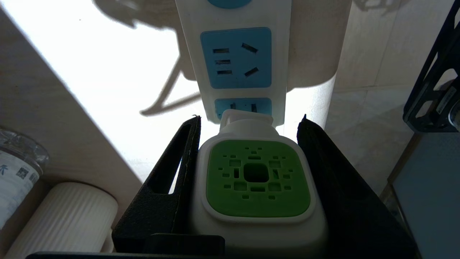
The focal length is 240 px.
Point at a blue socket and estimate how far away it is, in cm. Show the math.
Position in the image: (243, 107)
Endpoints: (215, 109), (271, 104)
Span in pixels = √((271 - 215)² + (109 - 104)²) = 56 px
True span ≈ 3.4 cm
Depth = focal length × true span / span in pixels = 240 × 3.4 / 56 = 14.6 cm
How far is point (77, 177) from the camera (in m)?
0.296
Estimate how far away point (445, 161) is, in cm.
110.3
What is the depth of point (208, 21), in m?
0.109
